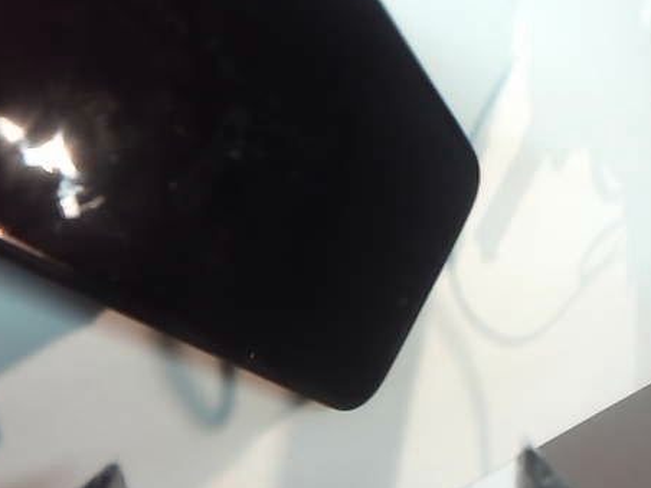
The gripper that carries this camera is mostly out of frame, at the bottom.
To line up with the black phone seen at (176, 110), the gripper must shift left.
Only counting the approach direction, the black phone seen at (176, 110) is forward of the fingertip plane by 3.7 centimetres.
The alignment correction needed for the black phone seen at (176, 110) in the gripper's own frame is 2.5 centimetres left and 4.3 centimetres up.
